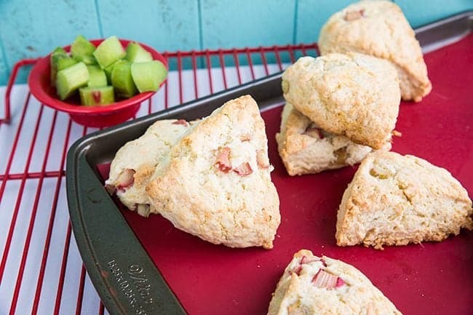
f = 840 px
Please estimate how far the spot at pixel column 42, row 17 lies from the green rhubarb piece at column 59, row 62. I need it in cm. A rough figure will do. 9 centimeters
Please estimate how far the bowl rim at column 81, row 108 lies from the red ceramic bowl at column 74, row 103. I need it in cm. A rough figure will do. 3 centimeters
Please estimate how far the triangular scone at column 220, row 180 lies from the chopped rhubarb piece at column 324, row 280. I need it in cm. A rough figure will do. 9 centimeters
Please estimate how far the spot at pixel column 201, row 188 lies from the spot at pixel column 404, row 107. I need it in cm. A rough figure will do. 21 centimeters
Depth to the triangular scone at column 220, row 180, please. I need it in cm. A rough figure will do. 52 centimeters
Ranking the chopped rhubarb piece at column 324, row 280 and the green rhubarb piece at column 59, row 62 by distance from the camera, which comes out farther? the green rhubarb piece
